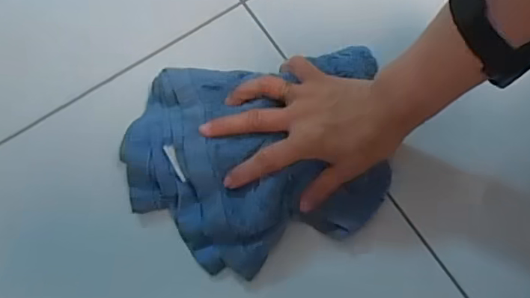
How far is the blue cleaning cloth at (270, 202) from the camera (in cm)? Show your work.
Endpoints: (123, 162), (387, 162)
True size ≈ 22.4 cm
Apparent size = 387 − 123 = 264 px
Focal length ≈ 530 px
Depth = focal length × true size ÷ apparent size = 530 × 22.4 ÷ 264 = 45.0 cm
